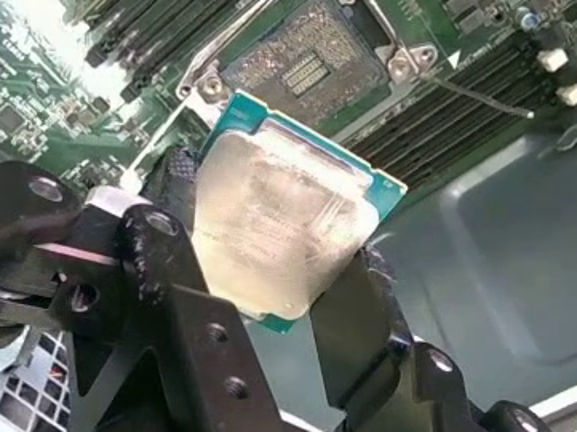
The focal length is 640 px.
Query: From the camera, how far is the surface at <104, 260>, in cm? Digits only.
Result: 10.5
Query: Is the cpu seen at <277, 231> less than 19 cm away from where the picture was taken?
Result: yes
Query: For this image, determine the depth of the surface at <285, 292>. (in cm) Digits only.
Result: 15.6
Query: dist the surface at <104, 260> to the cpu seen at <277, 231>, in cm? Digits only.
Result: 5.1
